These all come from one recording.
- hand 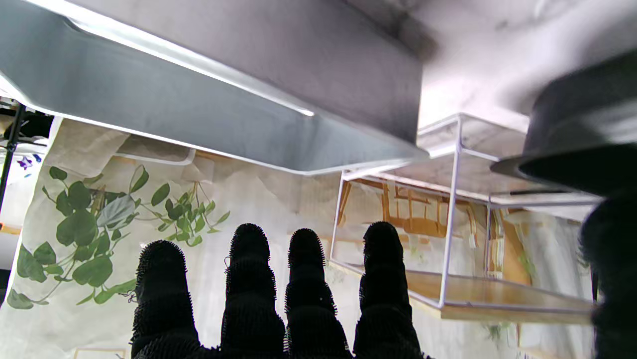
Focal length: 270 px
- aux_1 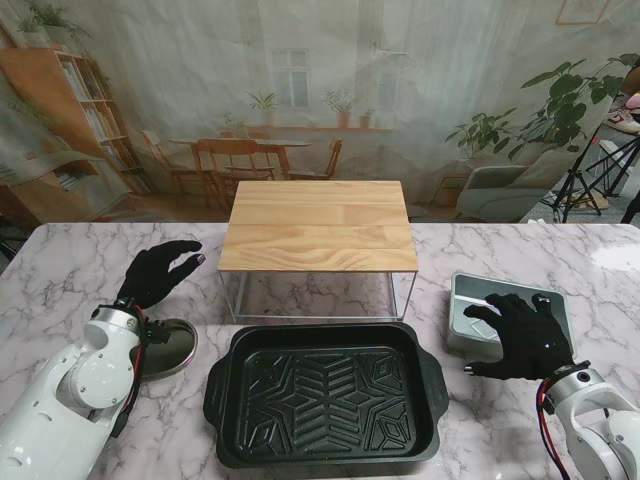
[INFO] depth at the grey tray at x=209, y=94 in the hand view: 24.3 cm
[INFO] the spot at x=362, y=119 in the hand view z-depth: 14.2 cm
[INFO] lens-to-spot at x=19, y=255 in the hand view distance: 53.5 cm
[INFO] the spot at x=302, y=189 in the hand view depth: 77.1 cm
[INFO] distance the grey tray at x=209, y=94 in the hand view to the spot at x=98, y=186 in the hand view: 54.0 cm
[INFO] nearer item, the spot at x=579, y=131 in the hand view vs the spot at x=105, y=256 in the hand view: the spot at x=579, y=131 in the hand view
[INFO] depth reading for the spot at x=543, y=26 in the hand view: 14.1 cm
